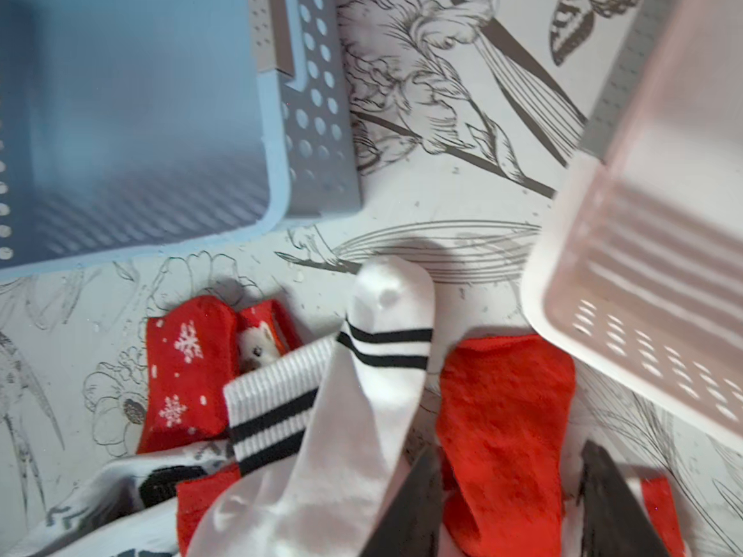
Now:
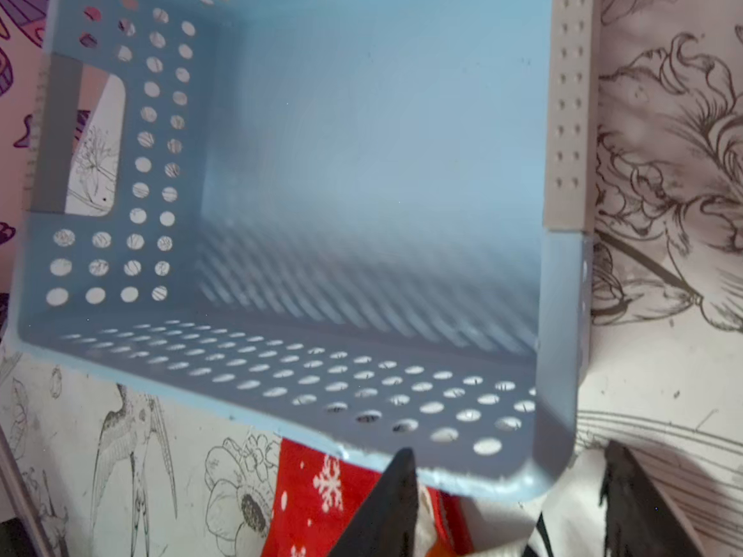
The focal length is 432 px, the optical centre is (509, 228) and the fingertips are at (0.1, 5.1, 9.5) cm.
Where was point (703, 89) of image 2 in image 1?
[402, 3]
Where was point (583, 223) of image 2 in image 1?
[277, 65]
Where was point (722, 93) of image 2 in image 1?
[414, 4]
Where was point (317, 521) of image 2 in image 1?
[183, 371]
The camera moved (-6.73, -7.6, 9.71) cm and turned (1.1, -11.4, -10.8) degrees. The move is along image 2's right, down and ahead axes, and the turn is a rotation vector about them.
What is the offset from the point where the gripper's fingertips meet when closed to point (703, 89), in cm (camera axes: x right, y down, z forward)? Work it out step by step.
Same point in image 1: (402, 3)
Lens distortion: small
With the camera's turn undone = (402, 3) rotated by (-1.1, 11.4, 10.8) degrees = (532, 10)
Disparity in x = 532 - 703 = -171 px
Pixels from centre = 532 - 509 = 23 px
Depth = (focal length * move right - pixels from centre * move ahead) / disparity = (432 * (-6.73) - 23 * 9.71) / (-171) = (-2907.36 - 223.33) / (-171) = -3130.69 / (-171) = 18.3 cm
Right of the camera ≈ 8.2 cm
Down from the camera ≈ -5.5 cm
From the fingertips = (right, down, depth) - fingertips = (8.2, -5.5, 18.3) - (0.1, 5.1, 9.5) = (8.1, -10.6, 8.8) cm
If I closed now, would that point be between the fingertips? no
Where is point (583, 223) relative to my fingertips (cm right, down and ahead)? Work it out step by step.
Same point in image 1: (277, 65)
Lens distortion: small
With the camera's turn undone = (277, 65) rotated by (-1.1, 11.4, 10.8) degrees = (409, 56)
Disparity in x = 409 - 583 = -174 px
Pixels from centre = 409 - 509 = -100 px
Depth = (focal length * move right - pixels from centre * move ahead) / disparity = (432 * (-6.73) - (-100) * 9.71) / (-174) = (-2907.36 - (-971)) / (-174) = -1936.36 / (-174) = 11.1 cm
Right of the camera = (x - centre x) * depth / focal length = (583 - 509) * 11.1 / 432 = 1.9 cm
Down from the camera = (y - centre y) * depth / focal length = (223 - 228) * 11.1 / 432 = -0.1 cm
From the fingertips = (right, down, depth) - fingertips = (1.9, -0.1, 11.1) - (0.1, 5.1, 9.5) = (1.8, -5.2, 1.6) cm
If I closed now, would that point be between the fingertips? no
